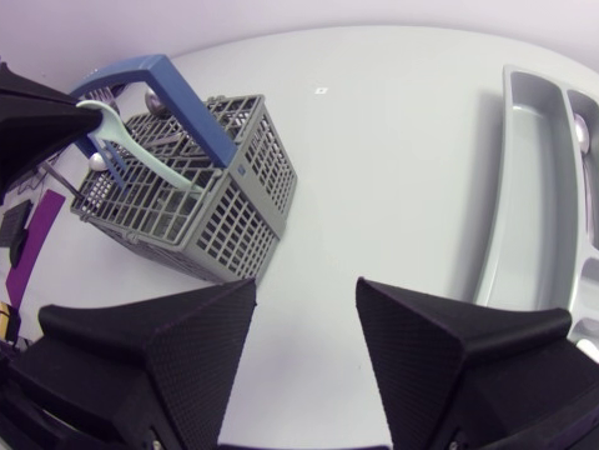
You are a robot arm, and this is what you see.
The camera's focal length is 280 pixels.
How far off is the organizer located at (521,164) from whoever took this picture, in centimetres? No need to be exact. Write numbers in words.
twenty-four centimetres
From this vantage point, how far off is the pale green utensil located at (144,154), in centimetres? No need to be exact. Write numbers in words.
sixteen centimetres
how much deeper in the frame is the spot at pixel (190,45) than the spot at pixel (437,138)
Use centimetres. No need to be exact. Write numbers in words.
forty-one centimetres
